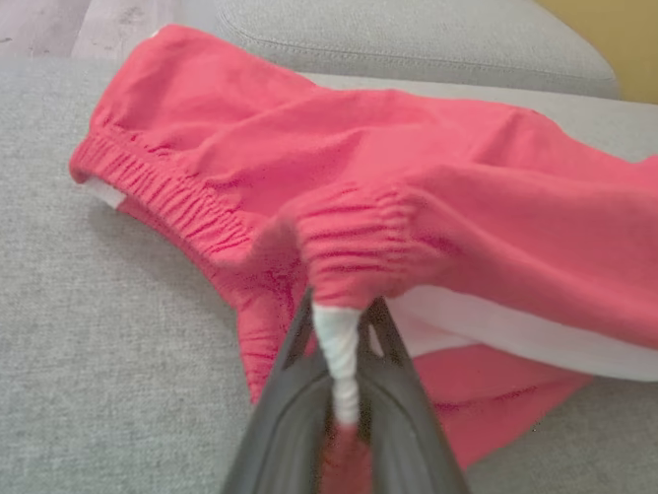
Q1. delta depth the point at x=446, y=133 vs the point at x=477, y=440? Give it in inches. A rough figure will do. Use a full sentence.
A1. The additional distance from the camera to the point at x=446, y=133, beyond the point at x=477, y=440, is 3 inches.

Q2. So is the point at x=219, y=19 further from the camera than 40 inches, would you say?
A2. no

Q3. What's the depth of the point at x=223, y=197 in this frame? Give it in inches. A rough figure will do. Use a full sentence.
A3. From where the picture was taken, the point at x=223, y=197 is about 7 inches away.

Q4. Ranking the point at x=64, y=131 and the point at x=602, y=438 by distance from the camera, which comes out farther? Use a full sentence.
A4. Of the point at x=64, y=131 and the point at x=602, y=438, the more remote from the camera is the point at x=64, y=131.

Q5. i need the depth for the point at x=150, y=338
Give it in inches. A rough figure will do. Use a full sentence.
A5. The z-distance from the camera to the point at x=150, y=338 is 6 inches.

